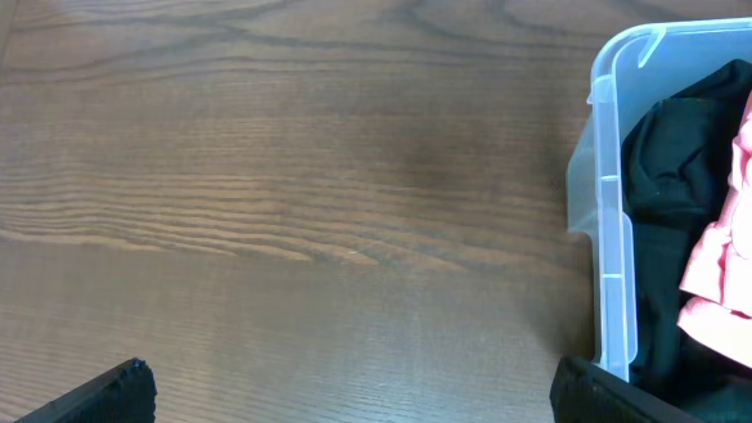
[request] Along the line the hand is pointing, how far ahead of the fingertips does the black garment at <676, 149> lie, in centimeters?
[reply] The black garment at <676, 149> lies ahead of the gripper tips, along the gripper axis, by 17.7 cm.
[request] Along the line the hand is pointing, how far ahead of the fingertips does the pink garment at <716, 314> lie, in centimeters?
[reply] The pink garment at <716, 314> lies ahead of the gripper tips, along the gripper axis, by 11.4 cm.
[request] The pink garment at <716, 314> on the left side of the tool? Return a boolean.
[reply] false
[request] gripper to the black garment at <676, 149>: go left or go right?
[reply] To bring the tool in line with the black garment at <676, 149>, nudge it right.
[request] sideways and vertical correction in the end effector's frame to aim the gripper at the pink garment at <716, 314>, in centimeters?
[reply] The in-plane displacement from the gripper axis to the pink garment at <716, 314> amounts to 20.5 cm right and 6.8 cm down.
